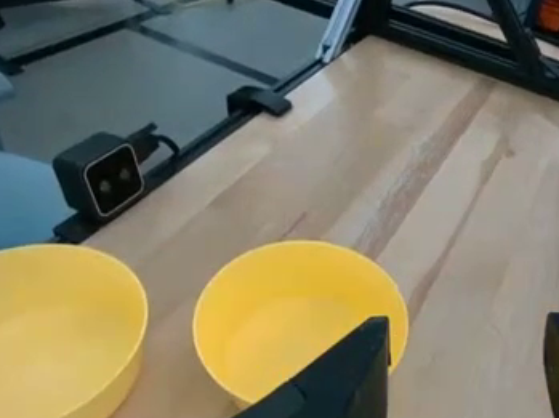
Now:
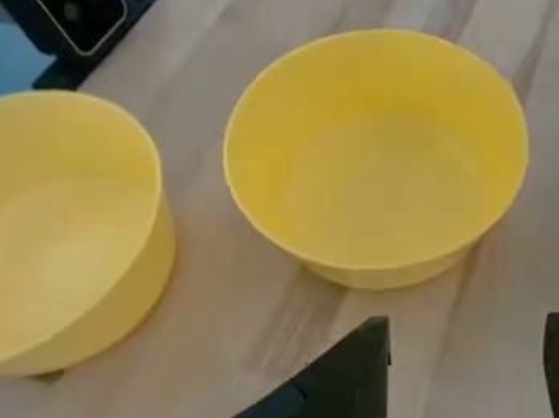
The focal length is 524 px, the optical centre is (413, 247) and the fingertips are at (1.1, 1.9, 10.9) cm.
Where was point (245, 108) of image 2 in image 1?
[219, 283]
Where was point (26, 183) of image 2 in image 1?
[34, 306]
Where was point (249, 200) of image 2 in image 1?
[204, 348]
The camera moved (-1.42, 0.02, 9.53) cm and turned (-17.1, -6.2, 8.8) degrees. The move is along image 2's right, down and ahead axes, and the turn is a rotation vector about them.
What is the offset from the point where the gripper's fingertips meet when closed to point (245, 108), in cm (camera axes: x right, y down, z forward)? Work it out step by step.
Match in image 1: (219, 283)
Lens distortion: small
With the camera's turn undone = (219, 283) rotated by (17.1, 6.2, -8.8) degrees = (274, 151)
Parallax in y = 151 - 108 = 43 px
Pixels from centre = 151 - 247 = -96 px
Depth = (focal length * move down - pixels from centre * move ahead) / parallax = (524 * 0.02 - (-96) * 9.53) / 43 = (10.48 - (-914.88)) / 43 = 925.36 / 43 = 21.5 cm
Right of the camera = (x - centre x) * depth / focal length = (245 - 413) * 21.5 / 524 = -6.9 cm
Down from the camera = (y - centre y) * depth / focal length = (108 - 247) * 21.5 / 524 = -5.7 cm
From the fingertips = (right, down, depth) - fingertips = (-6.9, -5.7, 21.5) - (1.1, 1.9, 10.9) = (-8.0, -7.6, 10.6) cm
Would the fingertips close on that exact spot? no
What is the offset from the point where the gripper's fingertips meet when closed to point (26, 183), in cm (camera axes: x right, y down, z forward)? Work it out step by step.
Match in image 1: (34, 306)
Lens distortion: small
With the camera's turn undone = (34, 306) rotated by (17.1, 6.2, -8.8) degrees = (116, 200)
Parallax in x = 116 - 26 = 90 px
Pixels from centre = 116 - 413 = -297 px
Depth = (focal length * move right - pixels from centre * move ahead) / parallax = (524 * (-1.42) - (-297) * 9.53) / 90 = (-744.08 - (-2830.41)) / 90 = 2086.33 / 90 = 23.2 cm
Right of the camera: about -17.4 cm
Down from the camera: about -2.9 cm
From the fingertips = (right, down, depth) - fingertips = (-17.4, -2.9, 23.2) - (1.1, 1.9, 10.9) = (-18.5, -4.8, 12.3) cm
Would the fingertips close on that exact spot? no
